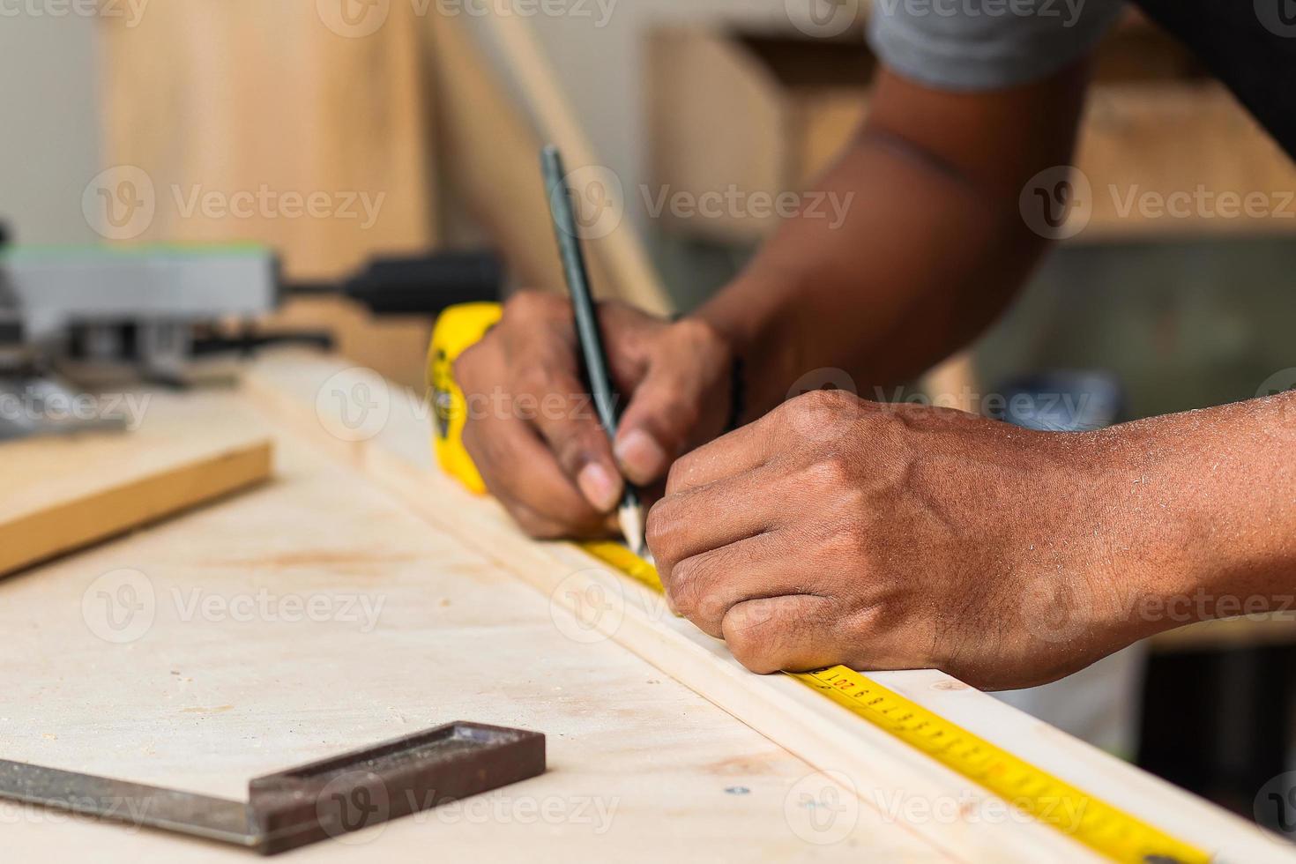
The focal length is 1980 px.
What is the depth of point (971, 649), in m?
0.509
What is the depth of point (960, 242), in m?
0.777
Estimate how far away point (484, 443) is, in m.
0.642
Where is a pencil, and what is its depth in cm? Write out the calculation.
Position in the image: (587, 331)
Edges: (548, 148), (637, 552)
Apparent size = √((637 − 548)² + (552 − 148)²) = 414 px
Physical size ≈ 13.5 cm
Distance from the camera = focal length × physical size / apparent size = 1980 × 13.5 / 414 = 64.6 cm
